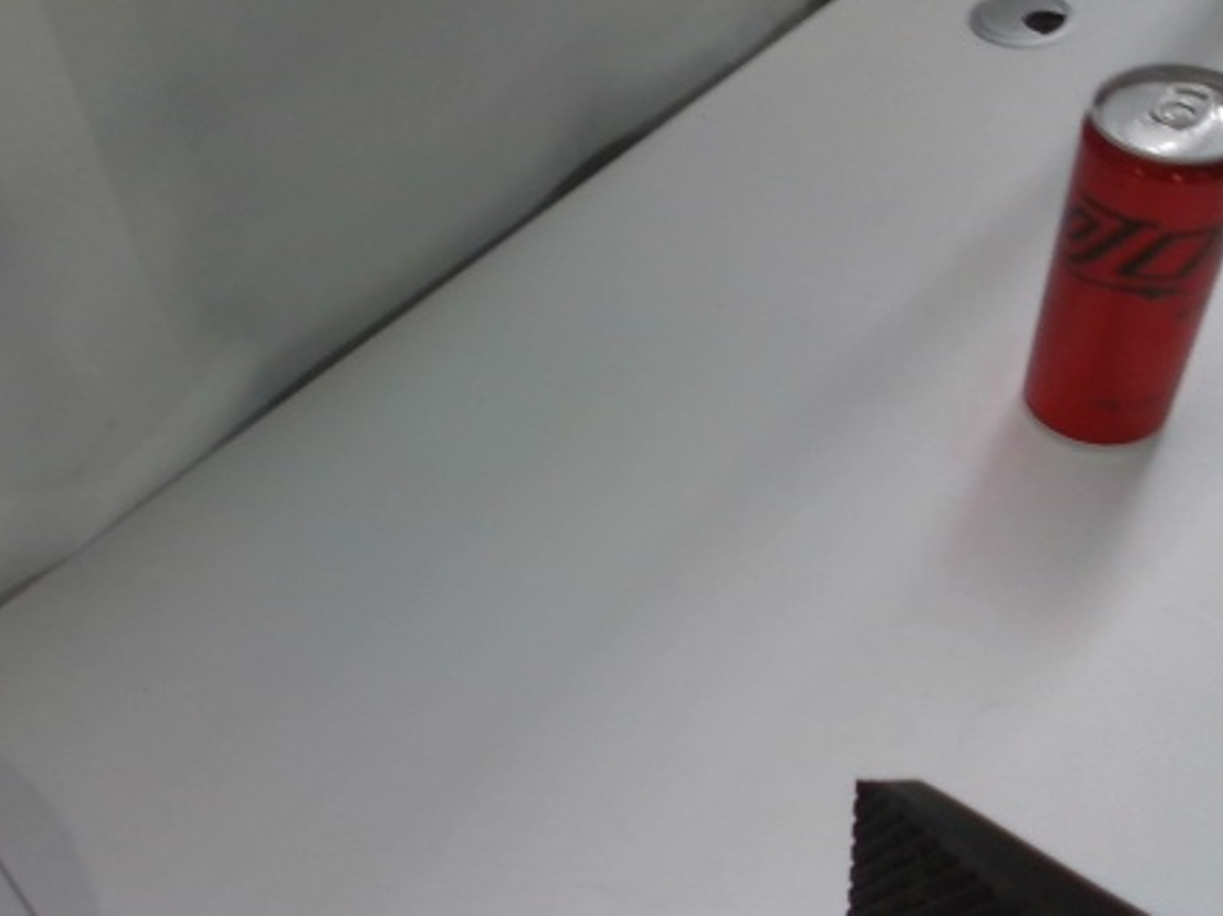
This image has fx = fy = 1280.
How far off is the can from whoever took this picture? around 42.4 centimeters
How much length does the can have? around 13.3 centimeters
